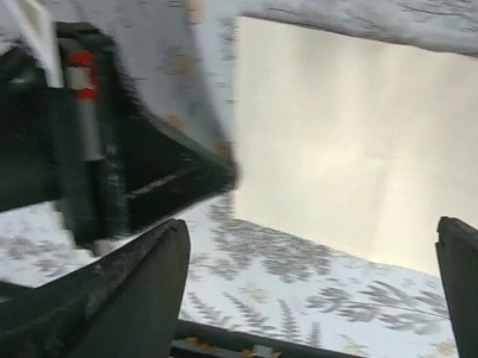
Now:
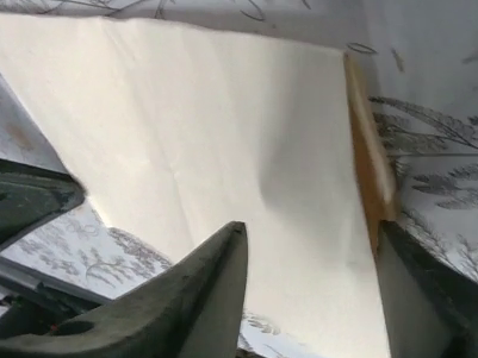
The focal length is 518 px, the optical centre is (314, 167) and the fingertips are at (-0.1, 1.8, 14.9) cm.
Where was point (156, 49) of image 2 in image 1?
[451, 74]
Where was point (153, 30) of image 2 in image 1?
[461, 62]
